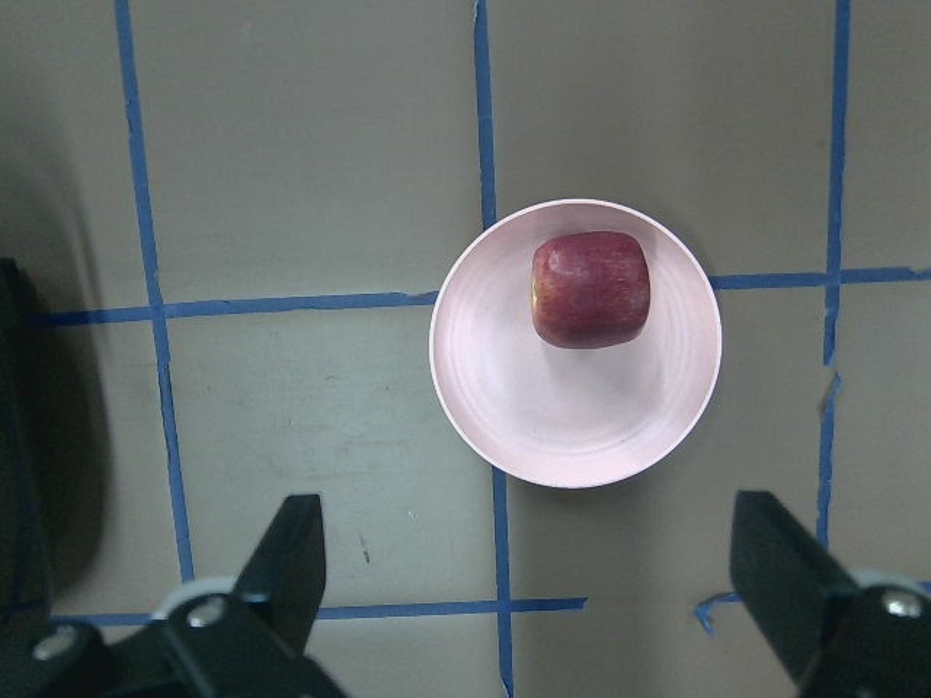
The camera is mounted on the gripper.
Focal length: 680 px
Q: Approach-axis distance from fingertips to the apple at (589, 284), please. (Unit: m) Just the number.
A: 0.246
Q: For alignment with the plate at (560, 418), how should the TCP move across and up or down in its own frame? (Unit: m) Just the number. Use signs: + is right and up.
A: [0.041, -0.079]
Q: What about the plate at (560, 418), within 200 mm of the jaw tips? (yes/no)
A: no
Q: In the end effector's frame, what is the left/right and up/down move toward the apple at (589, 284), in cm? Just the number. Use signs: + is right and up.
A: [4.8, 2.5]
